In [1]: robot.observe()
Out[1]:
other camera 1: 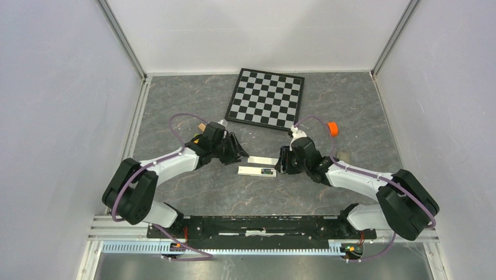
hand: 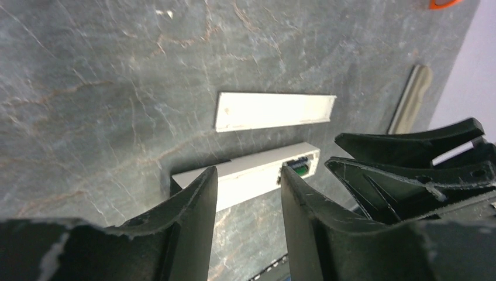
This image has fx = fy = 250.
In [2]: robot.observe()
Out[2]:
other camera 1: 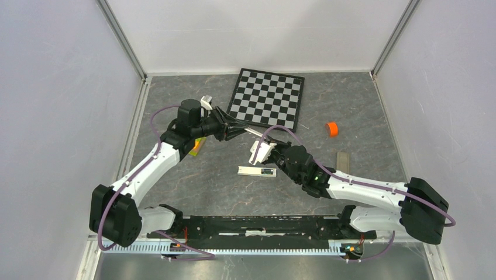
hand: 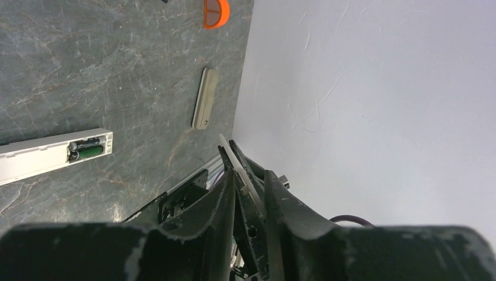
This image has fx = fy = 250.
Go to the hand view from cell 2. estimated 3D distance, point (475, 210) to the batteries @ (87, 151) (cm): 93
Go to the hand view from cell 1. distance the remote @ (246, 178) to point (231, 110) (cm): 5
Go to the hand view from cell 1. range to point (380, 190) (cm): 23
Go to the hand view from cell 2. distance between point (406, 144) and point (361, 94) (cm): 19
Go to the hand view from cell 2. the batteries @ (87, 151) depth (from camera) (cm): 29
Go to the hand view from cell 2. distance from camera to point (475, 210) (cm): 70
